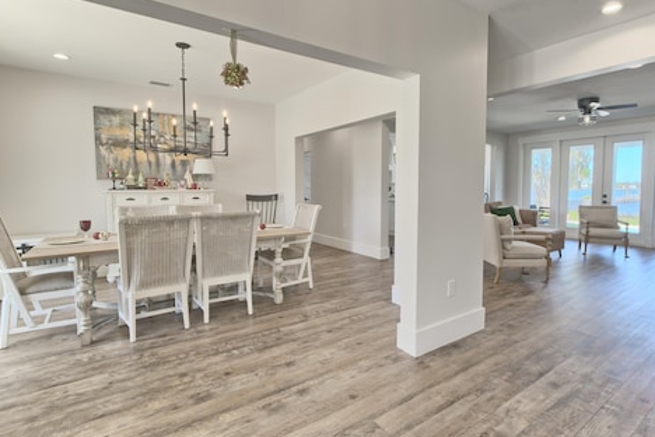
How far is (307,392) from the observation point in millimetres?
2127

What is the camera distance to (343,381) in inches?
87.3

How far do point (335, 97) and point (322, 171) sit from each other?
2.59 meters

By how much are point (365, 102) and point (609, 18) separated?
94.5 inches

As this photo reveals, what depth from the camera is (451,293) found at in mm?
2644

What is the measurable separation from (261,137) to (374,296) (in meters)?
3.70

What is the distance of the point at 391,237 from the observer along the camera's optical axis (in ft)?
23.2

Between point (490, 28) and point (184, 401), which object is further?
point (490, 28)

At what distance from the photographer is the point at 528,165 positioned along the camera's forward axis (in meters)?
8.35

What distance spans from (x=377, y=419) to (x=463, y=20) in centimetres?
278

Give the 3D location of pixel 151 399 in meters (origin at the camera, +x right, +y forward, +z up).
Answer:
(-0.98, 2.16, -1.03)

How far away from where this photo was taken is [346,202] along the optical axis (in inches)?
256

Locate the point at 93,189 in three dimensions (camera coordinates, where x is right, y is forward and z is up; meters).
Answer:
(-3.16, 5.17, 0.41)

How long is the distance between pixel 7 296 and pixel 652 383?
448 cm

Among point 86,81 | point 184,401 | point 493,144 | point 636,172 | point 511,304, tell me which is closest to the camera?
point 184,401

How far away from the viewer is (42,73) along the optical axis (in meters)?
4.82

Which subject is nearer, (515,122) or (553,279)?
(553,279)

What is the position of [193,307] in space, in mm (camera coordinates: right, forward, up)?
(-1293, 3676, -872)

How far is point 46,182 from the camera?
4929 mm

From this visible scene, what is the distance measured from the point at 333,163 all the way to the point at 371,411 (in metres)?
5.38

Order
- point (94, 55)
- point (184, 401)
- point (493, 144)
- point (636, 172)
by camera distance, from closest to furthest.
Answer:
1. point (184, 401)
2. point (94, 55)
3. point (636, 172)
4. point (493, 144)

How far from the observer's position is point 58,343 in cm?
297

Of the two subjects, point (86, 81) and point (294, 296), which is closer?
point (294, 296)
